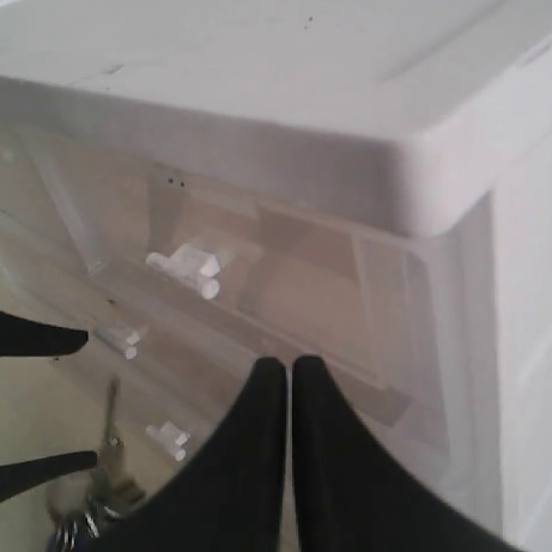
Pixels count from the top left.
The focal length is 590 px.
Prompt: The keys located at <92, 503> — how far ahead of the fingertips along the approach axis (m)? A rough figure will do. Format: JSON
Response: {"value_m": 0.14}

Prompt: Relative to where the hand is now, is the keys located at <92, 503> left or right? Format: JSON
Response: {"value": "left"}

